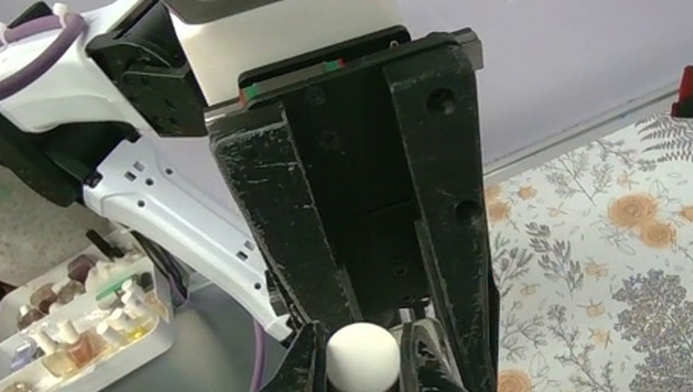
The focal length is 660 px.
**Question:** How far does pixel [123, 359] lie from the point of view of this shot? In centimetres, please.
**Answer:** 79.5

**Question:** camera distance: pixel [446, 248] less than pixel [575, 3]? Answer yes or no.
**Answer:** yes

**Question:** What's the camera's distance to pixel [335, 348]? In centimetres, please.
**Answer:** 12.8

